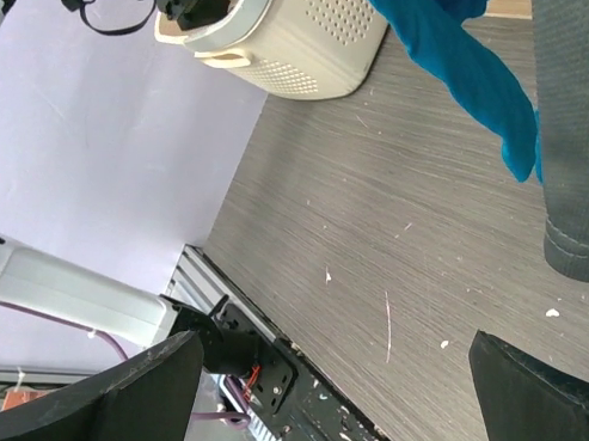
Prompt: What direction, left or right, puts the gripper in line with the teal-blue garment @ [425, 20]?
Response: right

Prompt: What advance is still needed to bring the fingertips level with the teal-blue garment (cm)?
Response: Approximately 9.0 cm.

